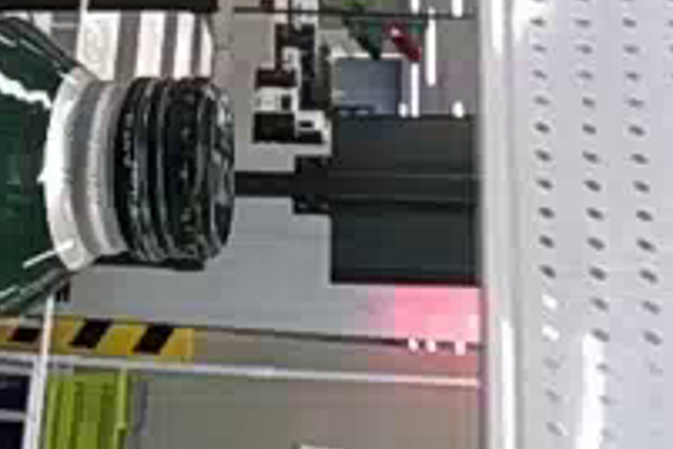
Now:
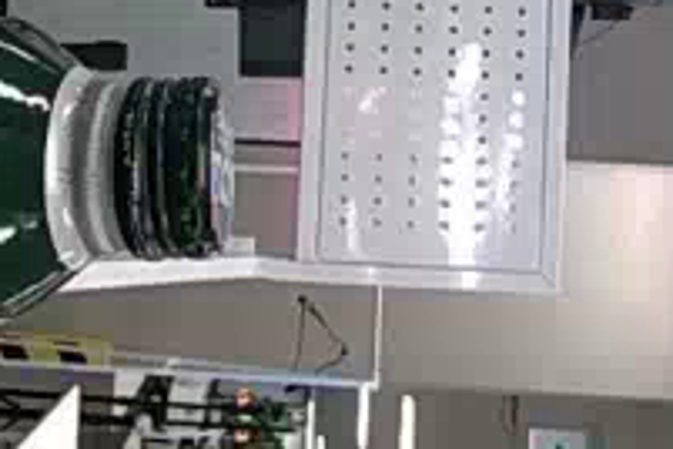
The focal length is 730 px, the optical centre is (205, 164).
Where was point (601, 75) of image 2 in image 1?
out of view
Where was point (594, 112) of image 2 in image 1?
out of view
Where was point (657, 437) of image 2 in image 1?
out of view
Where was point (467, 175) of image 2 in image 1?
out of view
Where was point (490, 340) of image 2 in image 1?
out of view
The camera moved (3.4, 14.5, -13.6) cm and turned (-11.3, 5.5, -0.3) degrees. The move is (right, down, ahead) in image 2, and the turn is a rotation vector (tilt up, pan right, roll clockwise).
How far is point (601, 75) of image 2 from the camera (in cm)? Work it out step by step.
In image 1: out of view, so can't triangulate
Estimated depth ≈ 262.6 cm
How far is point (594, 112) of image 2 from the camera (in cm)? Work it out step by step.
In image 1: out of view, so can't triangulate
Estimated depth ≈ 263.0 cm
